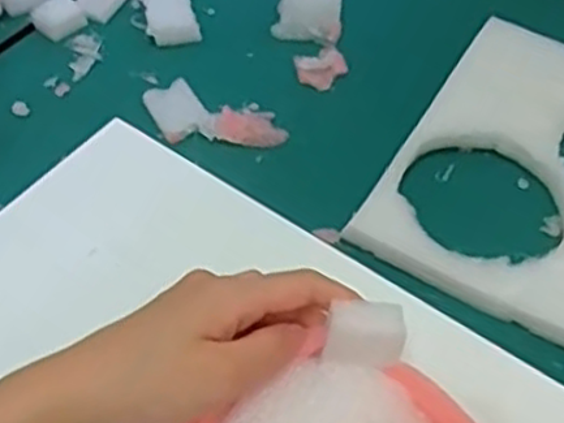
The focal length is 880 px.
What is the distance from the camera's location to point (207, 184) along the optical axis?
17.70 inches

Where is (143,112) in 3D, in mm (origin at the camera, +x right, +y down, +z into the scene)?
(-78, -55, 485)

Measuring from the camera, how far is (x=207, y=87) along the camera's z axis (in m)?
0.498

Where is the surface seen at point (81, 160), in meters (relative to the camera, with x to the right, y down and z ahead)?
(-0.105, -0.027, 0.451)

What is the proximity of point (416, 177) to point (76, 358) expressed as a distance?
0.706ft

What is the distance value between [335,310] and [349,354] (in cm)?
1.9

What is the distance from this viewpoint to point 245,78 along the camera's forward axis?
1.672 ft

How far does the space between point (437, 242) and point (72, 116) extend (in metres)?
0.209

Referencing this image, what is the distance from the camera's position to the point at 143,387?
12.66 inches

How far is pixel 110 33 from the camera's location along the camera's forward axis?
1.734ft

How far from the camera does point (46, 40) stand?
1.694 feet

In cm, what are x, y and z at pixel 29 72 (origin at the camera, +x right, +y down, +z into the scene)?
(-14.8, -8.1, 50.2)

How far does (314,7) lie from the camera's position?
52.5 centimetres

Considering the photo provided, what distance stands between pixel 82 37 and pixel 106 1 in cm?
3.5

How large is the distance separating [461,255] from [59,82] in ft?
0.801

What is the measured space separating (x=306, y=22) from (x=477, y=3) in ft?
0.349

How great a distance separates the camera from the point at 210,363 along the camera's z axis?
33.6 centimetres

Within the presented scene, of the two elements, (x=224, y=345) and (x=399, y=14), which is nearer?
(x=224, y=345)

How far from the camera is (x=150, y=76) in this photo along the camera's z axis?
1.658 feet
